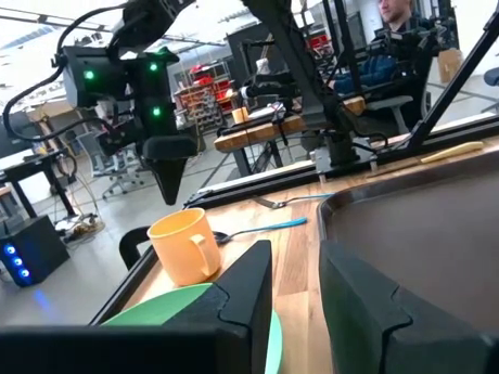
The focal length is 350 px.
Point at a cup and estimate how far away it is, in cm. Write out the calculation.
Pixel: (180, 233)
Opposite edges: (159, 257), (214, 237)
Size in pixels = sqrt((214 - 159)^2 + (257 - 237)^2) = 59 px
Physical size ≈ 8.1 cm
Depth = focal length * physical size / size in pixels = 350 * 8.1 / 59 = 48.1 cm
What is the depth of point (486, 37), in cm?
62.7
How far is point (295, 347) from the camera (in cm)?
33.9
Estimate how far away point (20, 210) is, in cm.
377.6
